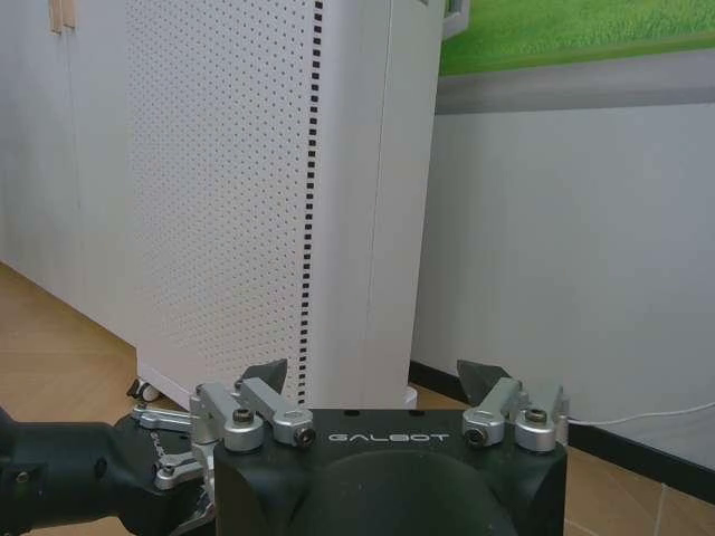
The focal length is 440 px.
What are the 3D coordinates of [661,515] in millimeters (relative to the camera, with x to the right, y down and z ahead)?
(537, 422, 751)

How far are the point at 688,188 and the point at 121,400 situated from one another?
122.8 centimetres

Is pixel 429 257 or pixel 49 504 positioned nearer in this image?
pixel 49 504

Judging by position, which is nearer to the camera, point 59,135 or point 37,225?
point 59,135

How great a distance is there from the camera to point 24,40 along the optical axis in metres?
1.30

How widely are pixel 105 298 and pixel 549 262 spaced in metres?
1.11

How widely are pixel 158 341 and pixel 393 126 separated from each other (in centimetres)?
65.3

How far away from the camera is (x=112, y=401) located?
0.99m

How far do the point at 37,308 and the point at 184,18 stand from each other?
1295 mm

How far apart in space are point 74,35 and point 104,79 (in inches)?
7.83

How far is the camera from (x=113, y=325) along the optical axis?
1.17 m

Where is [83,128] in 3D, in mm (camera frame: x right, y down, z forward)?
(-698, -372, 1130)

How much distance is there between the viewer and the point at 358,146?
2.011ft

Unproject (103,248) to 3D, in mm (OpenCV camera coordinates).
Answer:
(-653, -61, 1146)

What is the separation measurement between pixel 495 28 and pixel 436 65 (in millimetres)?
295

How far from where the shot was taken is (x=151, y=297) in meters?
0.92

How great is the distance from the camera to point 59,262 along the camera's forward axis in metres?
1.38

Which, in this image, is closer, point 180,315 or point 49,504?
point 49,504

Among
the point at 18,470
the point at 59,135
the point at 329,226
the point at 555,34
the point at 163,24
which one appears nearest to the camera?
the point at 18,470

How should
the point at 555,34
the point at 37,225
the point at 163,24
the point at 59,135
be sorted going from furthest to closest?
1. the point at 37,225
2. the point at 59,135
3. the point at 555,34
4. the point at 163,24

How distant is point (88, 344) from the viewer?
4.195 feet

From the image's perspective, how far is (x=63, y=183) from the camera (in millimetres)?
1275

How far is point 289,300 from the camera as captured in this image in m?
0.64
